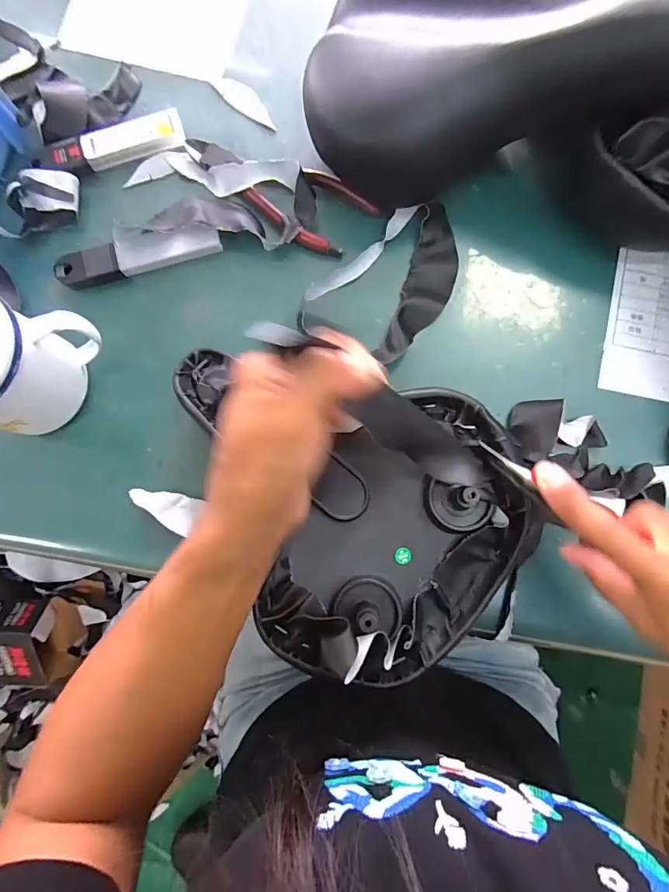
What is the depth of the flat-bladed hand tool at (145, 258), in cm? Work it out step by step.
Edge pixels: (54, 275), (218, 231)
Physical size parallel to the image plane ≈ 13.2 cm
Size in pixels = √((218 - 54)² + (275 - 231)²) = 170 px
Focal length ≈ 430 px
Distance = focal length · physical size / size in pixels = 430 · 13.2 / 170 = 33.4 cm
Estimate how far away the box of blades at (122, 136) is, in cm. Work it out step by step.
Edge pixels: (41, 166), (182, 123)
Physical size parallel to the image plane ≈ 11.7 cm
Size in pixels = √((182 - 41)² + (166 - 123)²) = 147 px
Distance = focal length · physical size / size in pixels = 430 · 11.7 / 147 = 34.2 cm
